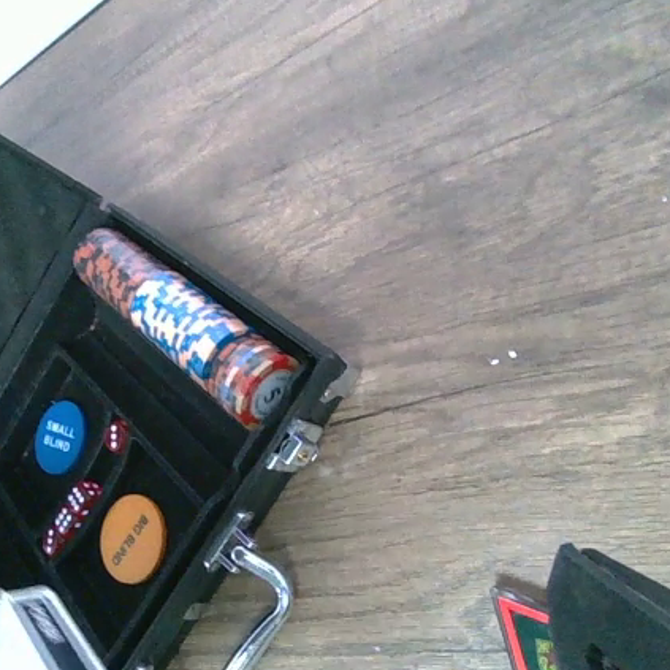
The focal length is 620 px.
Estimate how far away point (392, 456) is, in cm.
28.0
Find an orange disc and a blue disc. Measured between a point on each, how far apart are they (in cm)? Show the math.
Orange disc: pixel (133, 534), depth ≈ 34.6 cm
Blue disc: pixel (59, 439), depth ≈ 40.1 cm
Offset across the image ≈ 7.5 cm
Depth offset = 40.1 - 34.6 = 5.5 cm
Distance = sqrt(offset across the image^2 + depth offset^2) = sqrt(7.5^2 + 5.5^2) = 9.3 cm
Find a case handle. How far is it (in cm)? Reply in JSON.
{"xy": [235, 553], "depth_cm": 28.7}
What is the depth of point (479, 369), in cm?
26.6
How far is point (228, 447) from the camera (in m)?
0.325
